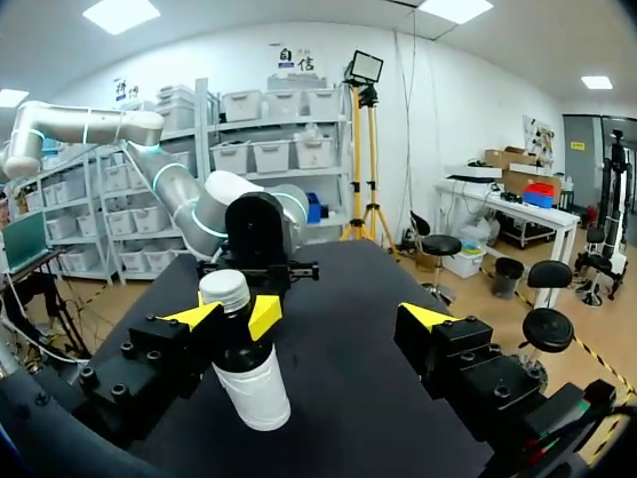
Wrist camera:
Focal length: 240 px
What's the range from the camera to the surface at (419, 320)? That's 98 millimeters.
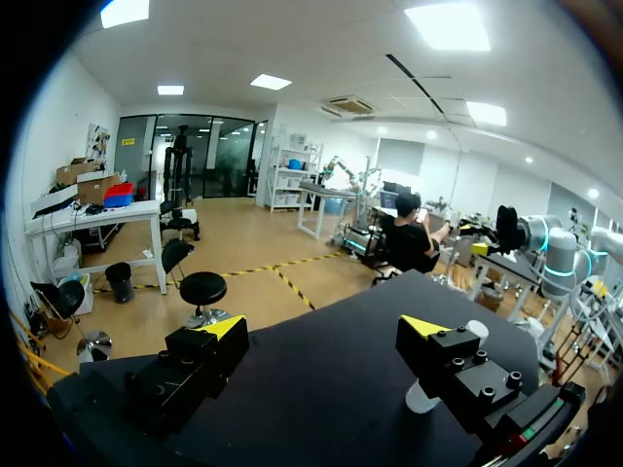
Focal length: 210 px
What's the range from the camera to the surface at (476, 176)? That's 3349 millimeters.
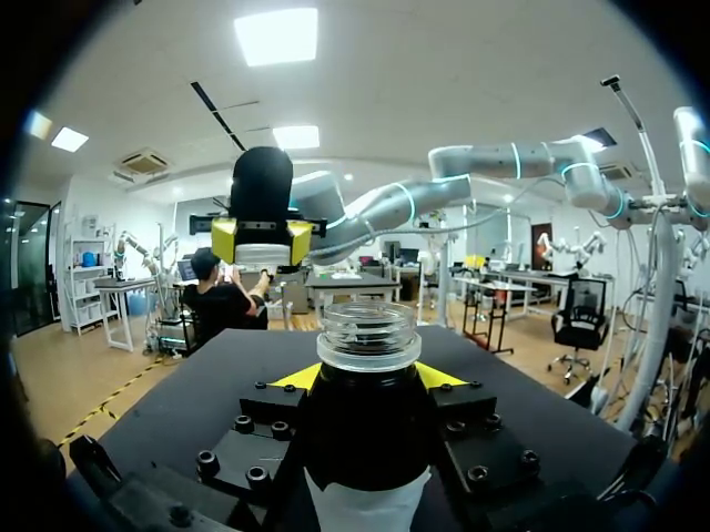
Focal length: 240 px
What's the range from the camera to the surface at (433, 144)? That's 2862 millimeters.
